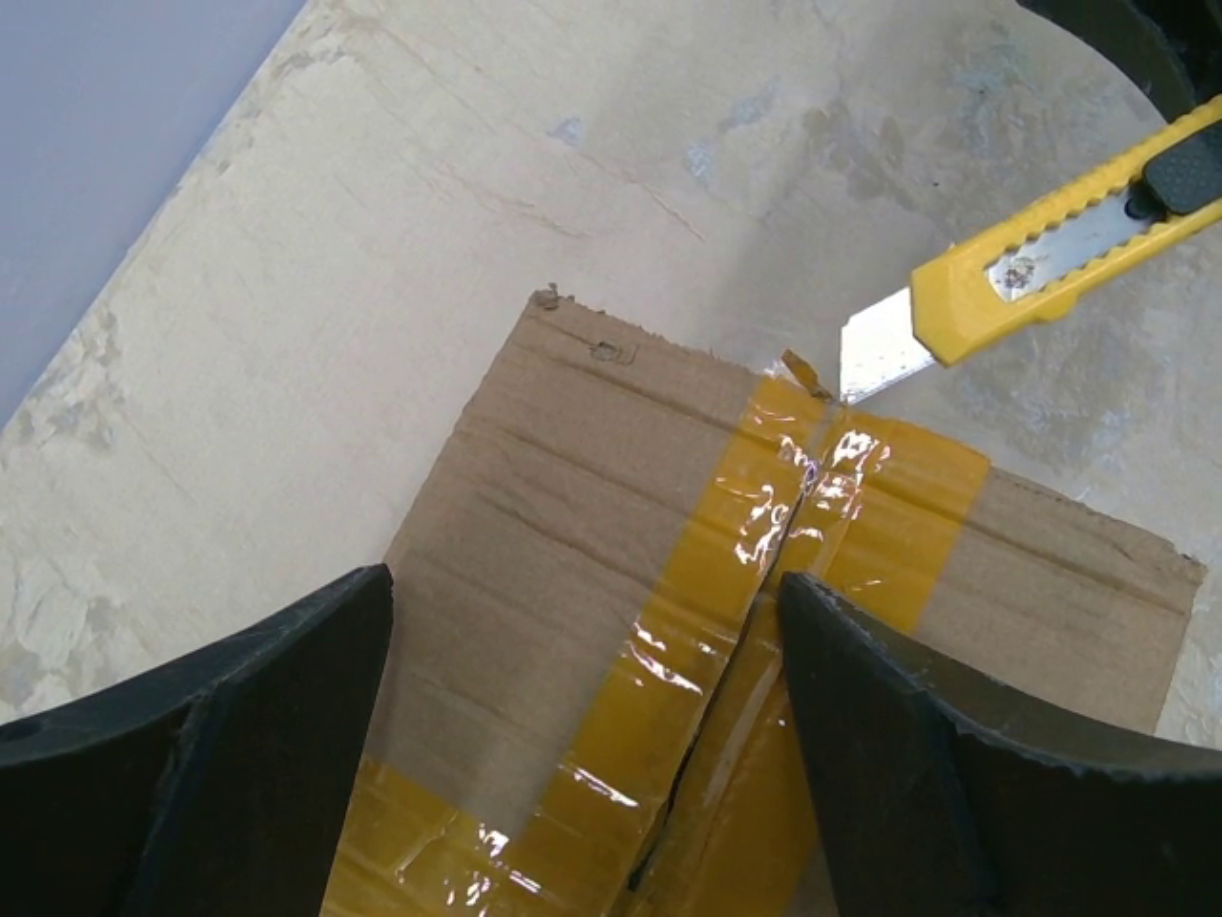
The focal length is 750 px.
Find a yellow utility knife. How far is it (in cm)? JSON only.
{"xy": [1024, 272], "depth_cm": 15.8}
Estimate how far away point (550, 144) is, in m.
0.385
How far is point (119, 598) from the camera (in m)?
0.349
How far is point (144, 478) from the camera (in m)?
0.362
